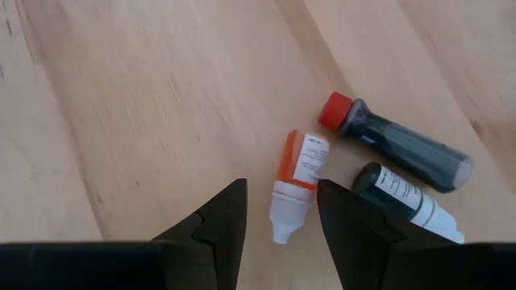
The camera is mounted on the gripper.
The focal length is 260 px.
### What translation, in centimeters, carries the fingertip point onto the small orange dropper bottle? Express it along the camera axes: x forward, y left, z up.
-0.3, -0.5, 0.5

